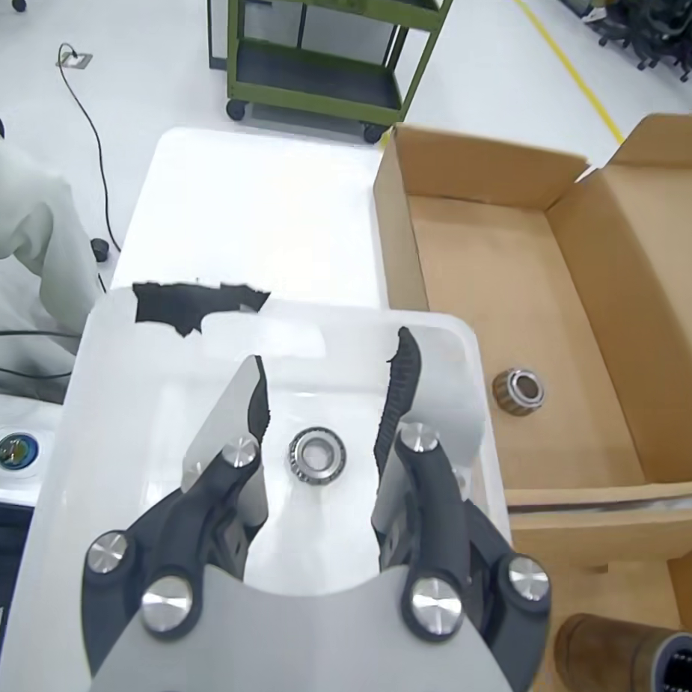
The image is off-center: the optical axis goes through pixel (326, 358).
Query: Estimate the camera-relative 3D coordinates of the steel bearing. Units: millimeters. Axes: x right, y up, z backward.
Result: (-1, -66, -239)
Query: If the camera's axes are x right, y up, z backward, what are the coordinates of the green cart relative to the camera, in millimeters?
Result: (17, 919, -1217)
